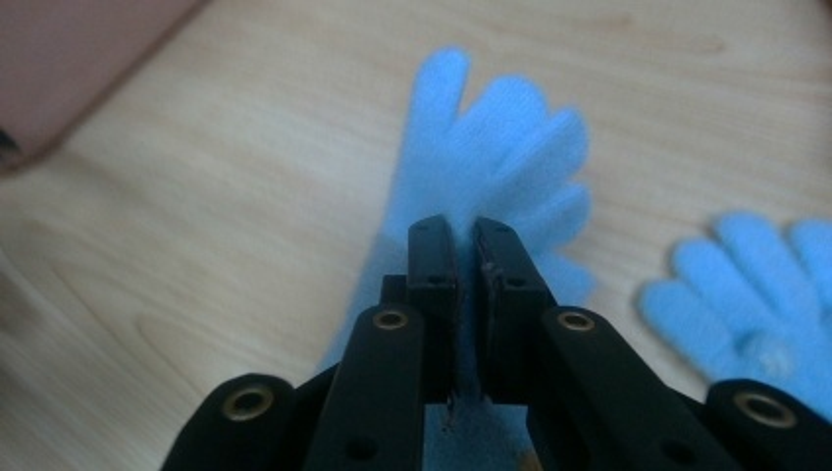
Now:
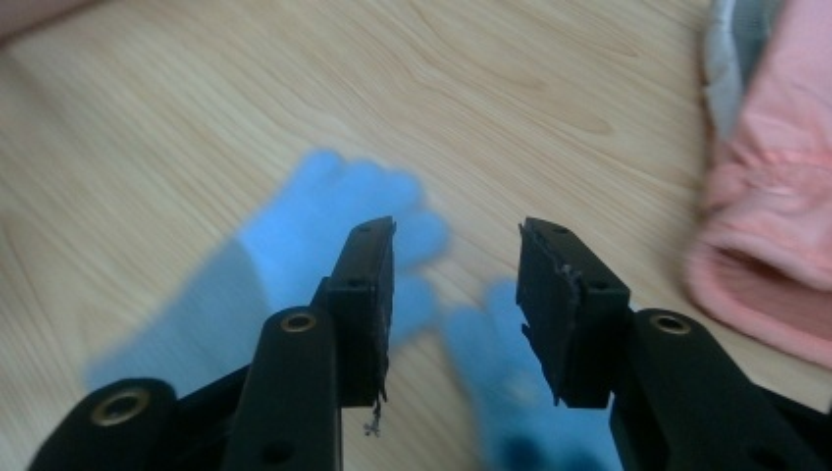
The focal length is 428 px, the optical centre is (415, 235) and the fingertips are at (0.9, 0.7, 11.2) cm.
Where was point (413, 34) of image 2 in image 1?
[468, 4]
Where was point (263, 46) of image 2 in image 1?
[318, 62]
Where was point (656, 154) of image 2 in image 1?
[788, 55]
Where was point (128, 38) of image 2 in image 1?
[176, 96]
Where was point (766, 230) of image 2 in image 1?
out of view
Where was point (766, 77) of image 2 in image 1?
out of view
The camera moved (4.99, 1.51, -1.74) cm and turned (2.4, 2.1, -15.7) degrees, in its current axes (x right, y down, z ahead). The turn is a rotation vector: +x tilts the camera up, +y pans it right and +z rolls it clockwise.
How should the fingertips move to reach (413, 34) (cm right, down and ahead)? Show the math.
Match in image 1: (468, 4)
Lens distortion: small
Corrected for the turn = (468, 4) rotated by (-2.4, -2.1, 15.7) degrees = (508, 48)
Parallax in x = 508 - 413 = 95 px
Pixels from centre = 508 - 415 = 93 px
Depth = (focal length × move right - pixels from centre × move ahead) / parallax = (428 × 4.99 - 93 × (-1.74)) / 95 = (2135.72 - (-161.82)) / 95 = 2297.54 / 95 = 24.2 cm
Right of the camera = (x - centre x) × depth / focal length = (413 - 415) × 24.2 / 428 = -0.1 cm
Down from the camera = (y - centre y) × depth / focal length = (34 - 235) × 24.2 / 428 = -11.4 cm
Offset = (right, down, depth) - fingertips = (-0.1, -11.4, 24.2) - (0.9, 0.7, 11.2) = (-1.0, -12.1, 13.0) cm
Would closing now pinch that exact spot? no
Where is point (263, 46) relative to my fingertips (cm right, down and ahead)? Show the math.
Match in image 1: (318, 62)
Lens distortion: small
Corrected for the turn = (318, 62) rotated by (-2.4, -2.1, 15.7) degrees = (351, 60)
Parallax in x = 351 - 263 = 88 px
Pixels from centre = 351 - 415 = -64 px
Depth = (focal length × move right - pixels from centre × move ahead) / parallax = (428 × 4.99 - (-64) × (-1.74)) / 88 = (2135.72 - 111.36) / 88 = 2024.36 / 88 = 23.0 cm
Right of the camera = (x - centre x) × depth / focal length = (263 - 415) × 23.0 / 428 = -8.2 cm
Down from the camera = (y - centre y) × depth / focal length = (46 - 235) × 23.0 / 428 = -10.2 cm
Offset = (right, down, depth) - fingertips = (-8.2, -10.2, 23.0) - (0.9, 0.7, 11.2) = (-9.1, -10.9, 11.8) cm
Would closing now pinch that exact spot? no
